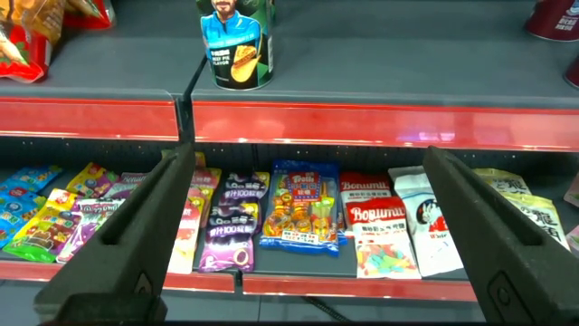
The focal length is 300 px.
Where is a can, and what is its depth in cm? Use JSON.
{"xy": [236, 19], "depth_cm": 24.7}
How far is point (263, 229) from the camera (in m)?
0.609
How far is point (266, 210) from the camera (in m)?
0.653
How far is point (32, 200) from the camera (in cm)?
73.8
